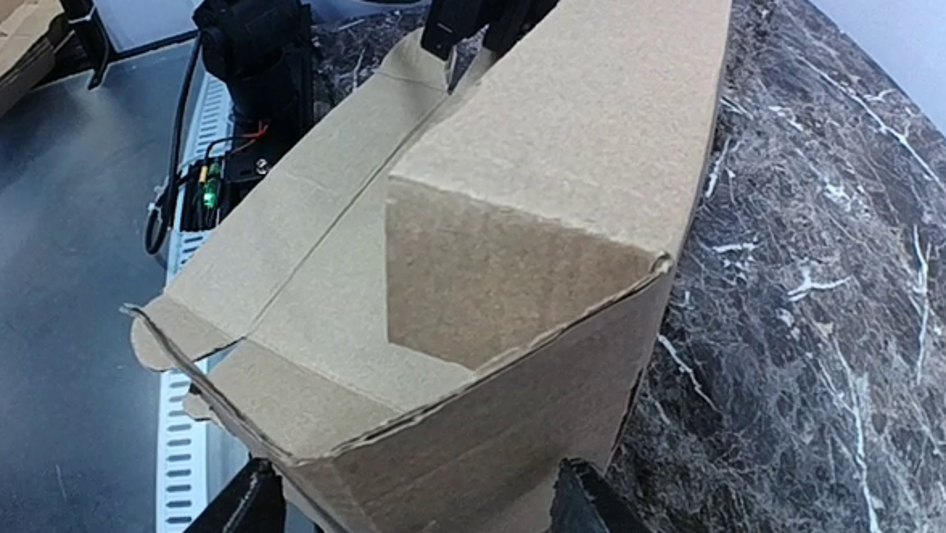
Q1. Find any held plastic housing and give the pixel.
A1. I can't tell, because I don't see any held plastic housing.

